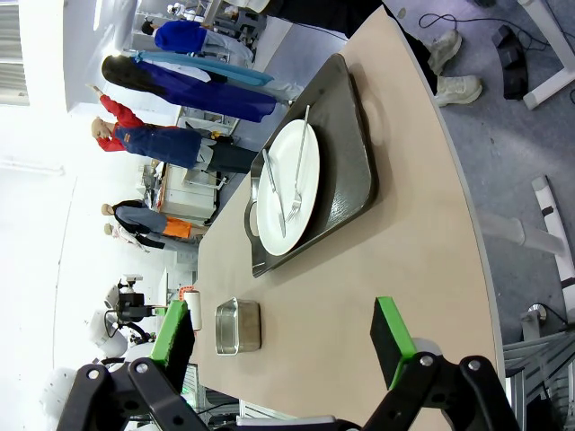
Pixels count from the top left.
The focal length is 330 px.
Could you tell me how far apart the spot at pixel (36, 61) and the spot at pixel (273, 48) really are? Approx. 3.446 metres.
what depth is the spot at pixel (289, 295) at Approx. 0.579 metres.
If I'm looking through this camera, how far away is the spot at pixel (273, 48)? Approx. 3.328 metres.
